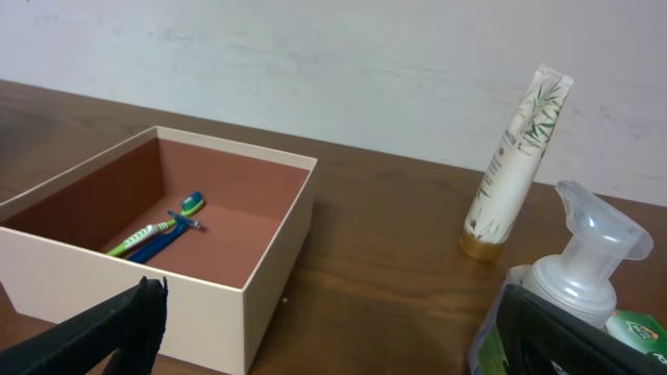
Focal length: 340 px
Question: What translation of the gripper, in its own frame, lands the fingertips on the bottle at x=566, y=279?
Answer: The fingertips will meet the bottle at x=566, y=279 after a gripper-frame move of 129 millimetres right, 52 millimetres down and 75 millimetres forward.

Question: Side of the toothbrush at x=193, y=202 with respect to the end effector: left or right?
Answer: The toothbrush at x=193, y=202 lies to the gripper's left.

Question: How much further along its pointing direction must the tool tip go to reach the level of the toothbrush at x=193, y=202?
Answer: The approach depth from the fingertips to the toothbrush at x=193, y=202 is about 272 millimetres.

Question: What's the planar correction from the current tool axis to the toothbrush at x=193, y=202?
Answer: To center the toothbrush at x=193, y=202 on the tool axis, the gripper moves 160 millimetres left and 107 millimetres down.

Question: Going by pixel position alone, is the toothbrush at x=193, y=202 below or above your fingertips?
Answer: The toothbrush at x=193, y=202 appears above the fingertips in the photo.

